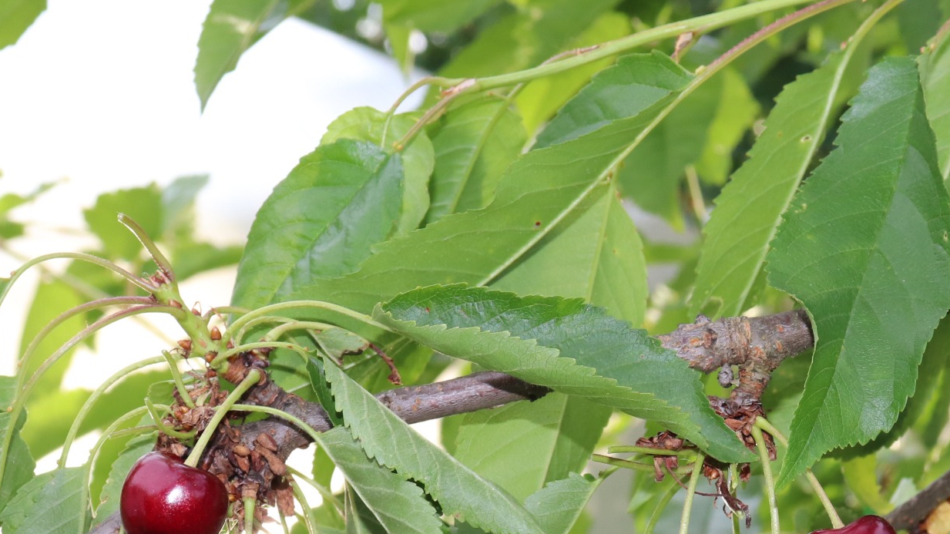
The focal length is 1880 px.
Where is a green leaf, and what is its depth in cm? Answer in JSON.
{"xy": [865, 267], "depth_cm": 43.5}
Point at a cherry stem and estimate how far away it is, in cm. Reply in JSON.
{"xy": [771, 495], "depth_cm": 45.3}
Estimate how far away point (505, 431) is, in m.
0.516
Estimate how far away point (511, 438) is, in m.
0.515
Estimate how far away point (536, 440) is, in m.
0.515
